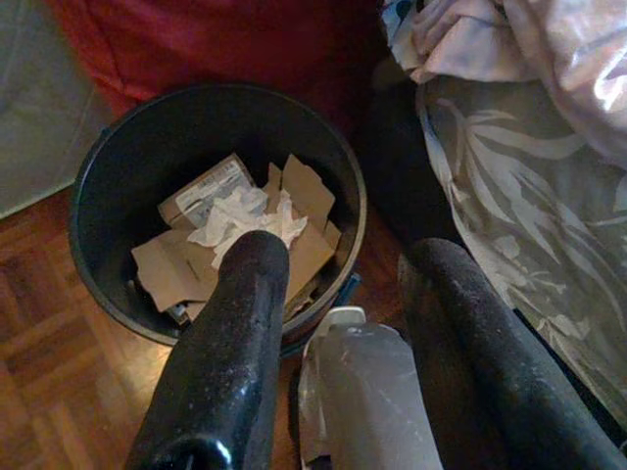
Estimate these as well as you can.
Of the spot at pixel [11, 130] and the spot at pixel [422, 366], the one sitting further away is the spot at pixel [11, 130].
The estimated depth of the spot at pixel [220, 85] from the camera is 17.4 inches.
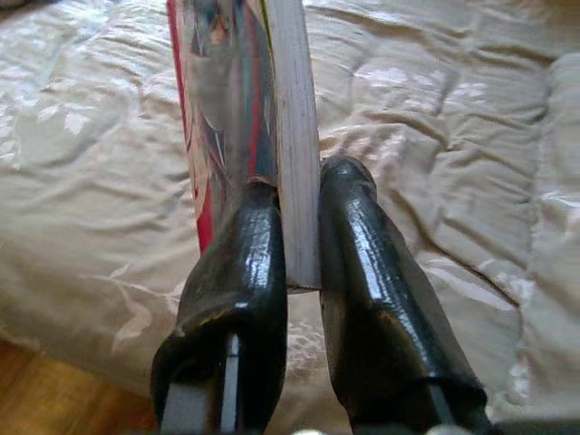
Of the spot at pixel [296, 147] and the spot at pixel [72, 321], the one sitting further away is the spot at pixel [72, 321].
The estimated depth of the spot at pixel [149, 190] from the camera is 16.9 inches.
